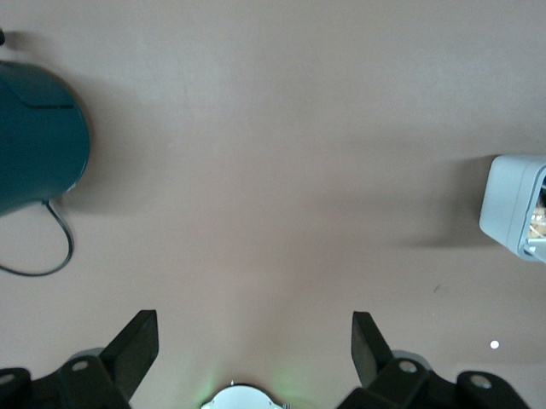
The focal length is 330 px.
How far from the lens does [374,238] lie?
617mm

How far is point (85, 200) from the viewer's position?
2.006 feet

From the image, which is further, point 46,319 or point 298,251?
point 46,319

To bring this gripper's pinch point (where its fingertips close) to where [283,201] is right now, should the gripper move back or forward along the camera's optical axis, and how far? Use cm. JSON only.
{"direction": "forward", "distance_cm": 43.7}

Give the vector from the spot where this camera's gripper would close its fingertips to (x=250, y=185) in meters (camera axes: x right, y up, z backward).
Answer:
(-0.035, 0.103, -0.430)

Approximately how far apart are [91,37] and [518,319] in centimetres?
94.3

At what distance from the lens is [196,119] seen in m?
0.563

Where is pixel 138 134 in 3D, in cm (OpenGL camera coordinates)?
(-23.8, 12.9, -57.2)

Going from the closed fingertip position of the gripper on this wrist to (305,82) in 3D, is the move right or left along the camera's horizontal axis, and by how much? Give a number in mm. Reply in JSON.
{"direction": "right", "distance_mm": 60}

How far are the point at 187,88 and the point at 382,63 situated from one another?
32.1 centimetres

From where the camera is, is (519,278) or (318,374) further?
(318,374)

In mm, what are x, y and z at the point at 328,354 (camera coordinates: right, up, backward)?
(113, -312, -699)

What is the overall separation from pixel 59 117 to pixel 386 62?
513 millimetres

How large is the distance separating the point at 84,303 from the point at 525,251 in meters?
0.806

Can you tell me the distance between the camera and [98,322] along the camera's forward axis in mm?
691

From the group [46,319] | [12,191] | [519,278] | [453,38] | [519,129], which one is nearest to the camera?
[12,191]

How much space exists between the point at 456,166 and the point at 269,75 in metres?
0.359

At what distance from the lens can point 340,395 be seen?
2.399ft

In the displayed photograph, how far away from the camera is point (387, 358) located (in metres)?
0.115

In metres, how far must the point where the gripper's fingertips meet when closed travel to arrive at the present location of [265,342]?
0.574

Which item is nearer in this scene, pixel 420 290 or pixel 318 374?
pixel 420 290

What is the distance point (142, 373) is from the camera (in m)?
0.134

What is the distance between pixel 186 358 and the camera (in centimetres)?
71.2

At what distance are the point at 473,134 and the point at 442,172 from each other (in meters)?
0.079

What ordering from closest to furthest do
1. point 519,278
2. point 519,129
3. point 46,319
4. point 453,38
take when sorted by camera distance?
point 453,38 → point 519,129 → point 519,278 → point 46,319

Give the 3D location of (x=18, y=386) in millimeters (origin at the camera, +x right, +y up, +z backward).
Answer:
(-74, -52, -95)

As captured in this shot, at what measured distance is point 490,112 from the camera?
1.790ft
